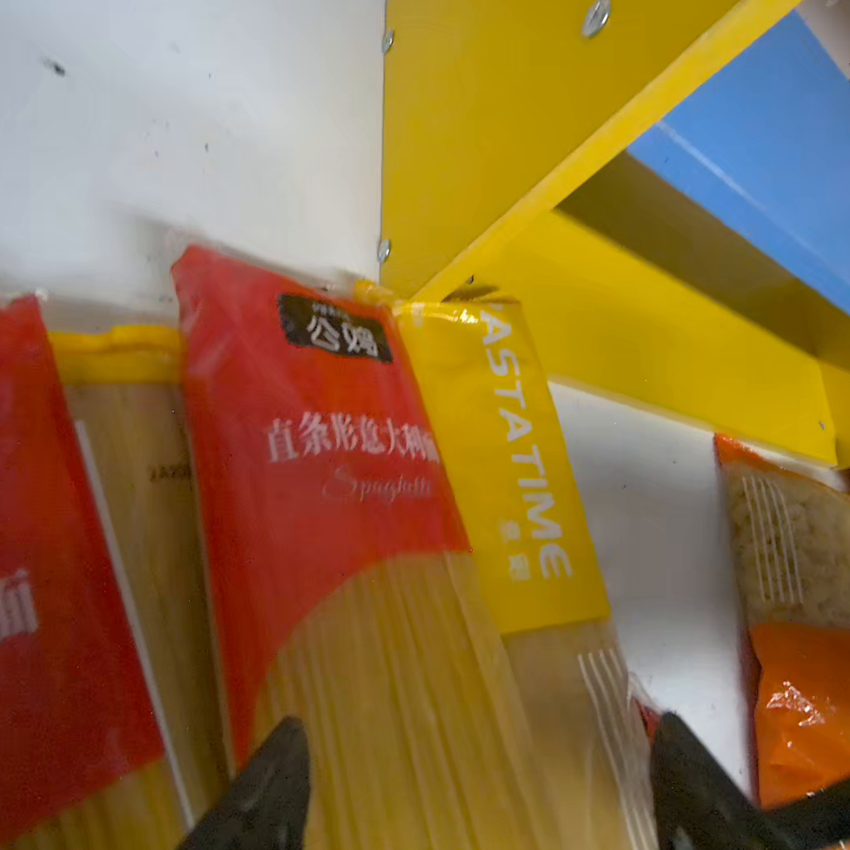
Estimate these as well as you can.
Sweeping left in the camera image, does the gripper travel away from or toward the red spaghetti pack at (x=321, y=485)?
toward

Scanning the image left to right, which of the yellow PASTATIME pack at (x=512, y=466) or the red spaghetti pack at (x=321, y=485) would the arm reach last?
the yellow PASTATIME pack

